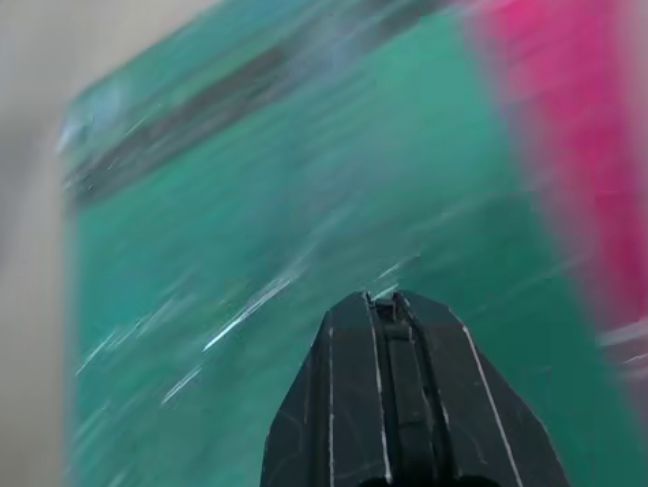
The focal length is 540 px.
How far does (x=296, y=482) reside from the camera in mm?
58

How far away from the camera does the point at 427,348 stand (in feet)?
0.234

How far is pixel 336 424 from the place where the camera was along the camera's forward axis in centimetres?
6.2

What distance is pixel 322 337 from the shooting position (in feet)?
0.259

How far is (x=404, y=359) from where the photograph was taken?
71mm

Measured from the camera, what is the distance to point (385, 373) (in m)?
0.069

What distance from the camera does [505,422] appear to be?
0.207ft

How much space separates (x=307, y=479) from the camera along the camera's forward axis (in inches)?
2.27
